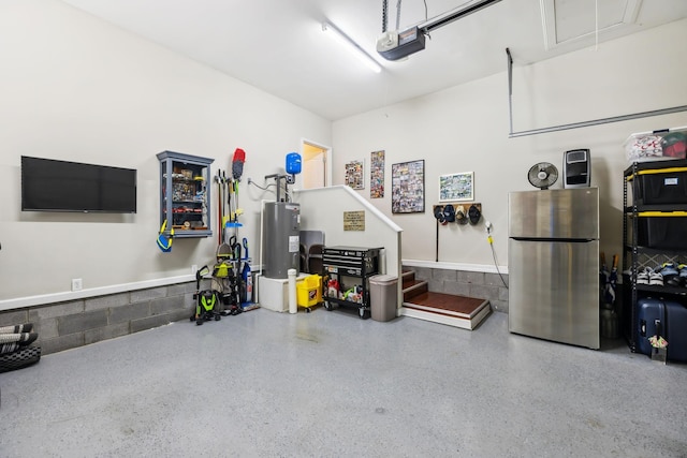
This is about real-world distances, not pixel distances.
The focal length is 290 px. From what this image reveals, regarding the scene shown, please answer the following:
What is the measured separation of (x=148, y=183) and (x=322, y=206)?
268 cm

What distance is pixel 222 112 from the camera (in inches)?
183

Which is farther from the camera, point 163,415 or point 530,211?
point 530,211

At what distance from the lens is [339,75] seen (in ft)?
15.5

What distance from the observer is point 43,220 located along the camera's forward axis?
303 centimetres

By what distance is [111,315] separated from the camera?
344cm

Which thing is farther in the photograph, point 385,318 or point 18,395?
point 385,318

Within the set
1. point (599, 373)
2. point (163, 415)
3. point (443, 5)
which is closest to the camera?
point (163, 415)

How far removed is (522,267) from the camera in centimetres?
356

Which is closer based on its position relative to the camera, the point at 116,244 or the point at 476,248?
the point at 116,244

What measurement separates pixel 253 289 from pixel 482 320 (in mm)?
3637

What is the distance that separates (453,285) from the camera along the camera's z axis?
5008 millimetres

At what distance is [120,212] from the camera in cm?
351

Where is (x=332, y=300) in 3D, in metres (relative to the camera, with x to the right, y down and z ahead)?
(-0.18, 1.15, 4.59)

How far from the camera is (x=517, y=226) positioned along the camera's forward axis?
359cm

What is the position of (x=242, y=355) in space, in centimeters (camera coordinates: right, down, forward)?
(-106, 133, 300)

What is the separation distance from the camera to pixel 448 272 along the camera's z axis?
16.6 feet

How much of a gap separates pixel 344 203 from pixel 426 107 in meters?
2.40

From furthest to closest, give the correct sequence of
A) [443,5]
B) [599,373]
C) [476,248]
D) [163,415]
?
1. [476,248]
2. [443,5]
3. [599,373]
4. [163,415]

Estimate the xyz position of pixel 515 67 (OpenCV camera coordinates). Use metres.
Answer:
(2.66, -2.50, 4.42)

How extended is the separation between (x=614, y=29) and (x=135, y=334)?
7.05m

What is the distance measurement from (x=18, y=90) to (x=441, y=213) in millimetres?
5567

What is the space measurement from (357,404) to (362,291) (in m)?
2.12
